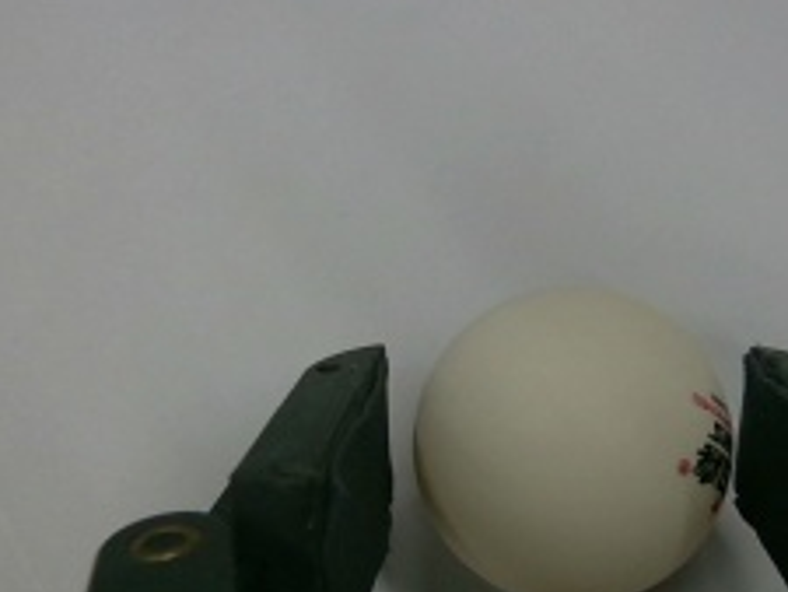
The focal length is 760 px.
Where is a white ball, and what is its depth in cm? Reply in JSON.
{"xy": [572, 418], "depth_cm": 7.9}
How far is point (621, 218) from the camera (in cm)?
13.3
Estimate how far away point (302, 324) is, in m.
0.12
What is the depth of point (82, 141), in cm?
13.1
